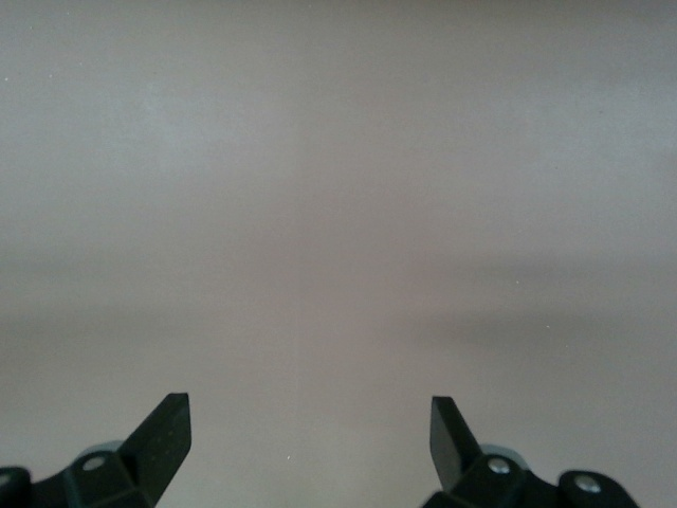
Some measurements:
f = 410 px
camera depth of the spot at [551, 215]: 21.2 in.
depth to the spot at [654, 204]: 20.9 in.
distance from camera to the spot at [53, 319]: 23.2 in.
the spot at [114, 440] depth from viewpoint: 24.5 in.
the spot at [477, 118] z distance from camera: 20.4 in.
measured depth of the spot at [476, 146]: 20.7 in.
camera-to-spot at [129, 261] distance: 22.4 in.
